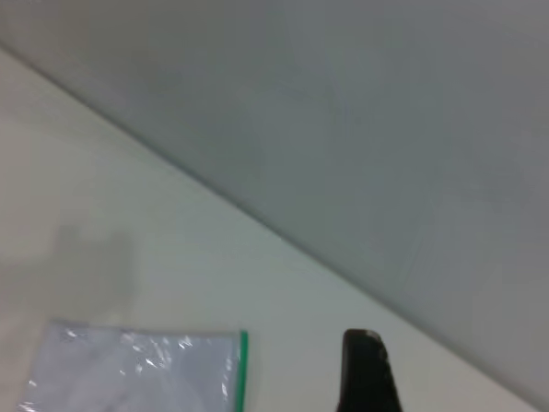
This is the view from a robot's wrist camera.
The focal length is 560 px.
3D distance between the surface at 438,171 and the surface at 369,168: 7.4 centimetres
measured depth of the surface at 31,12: 76.8 centimetres
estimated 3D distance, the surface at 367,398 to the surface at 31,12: 81.3 centimetres
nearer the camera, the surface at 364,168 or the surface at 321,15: the surface at 321,15
